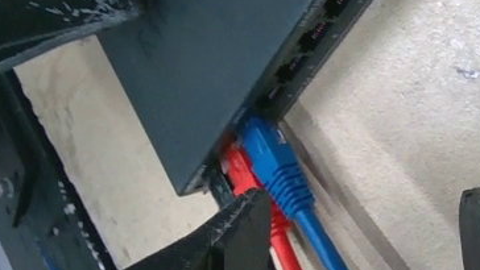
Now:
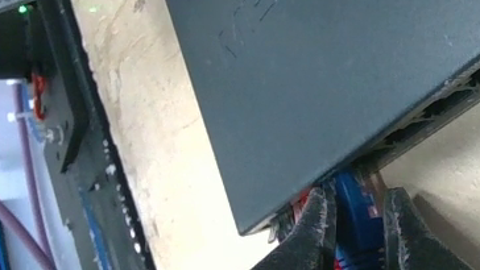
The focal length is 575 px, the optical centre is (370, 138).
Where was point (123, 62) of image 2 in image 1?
[72, 98]
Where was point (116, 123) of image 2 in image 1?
[71, 160]
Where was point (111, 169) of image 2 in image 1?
[70, 208]
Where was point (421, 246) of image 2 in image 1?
on the gripper
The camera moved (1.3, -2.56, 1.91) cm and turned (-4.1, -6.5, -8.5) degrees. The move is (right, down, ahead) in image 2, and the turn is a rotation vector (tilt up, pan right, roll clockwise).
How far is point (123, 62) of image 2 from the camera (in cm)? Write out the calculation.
In image 1: (72, 98)
Lens distortion: small
With the camera's turn undone = (72, 98) rotated by (4.1, 6.5, 8.5) degrees = (159, 22)
Shift in y = 22 - 62 = -40 px
Pixels from centre = 22 - 138 = -116 px
Depth = (focal length · move down - pixels from centre · move ahead) / shift = (575 · (-2.56) - (-116) · 1.91) / (-40) = (-1472 - (-221.56)) / (-40) = -1250.44 / (-40) = 31.3 cm
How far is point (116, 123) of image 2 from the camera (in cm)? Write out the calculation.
In image 1: (71, 160)
Lens distortion: small
With the camera's turn undone = (71, 160) rotated by (4.1, 6.5, 8.5) degrees = (152, 81)
Shift in y = 81 - 123 = -42 px
Pixels from centre = 81 - 138 = -57 px
Depth = (focal length · move down - pixels from centre · move ahead) / shift = (575 · (-2.56) - (-57) · 1.91) / (-42) = (-1472 - (-108.87)) / (-42) = -1363.13 / (-42) = 32.5 cm
